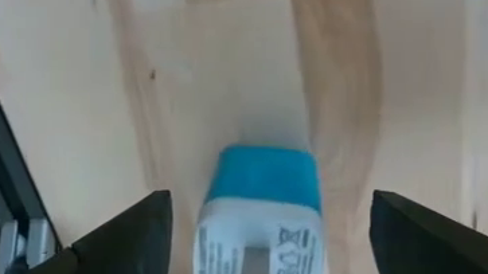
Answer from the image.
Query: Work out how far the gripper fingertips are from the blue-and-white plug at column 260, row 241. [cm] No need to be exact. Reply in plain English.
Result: 1 centimetre from the fingertips.
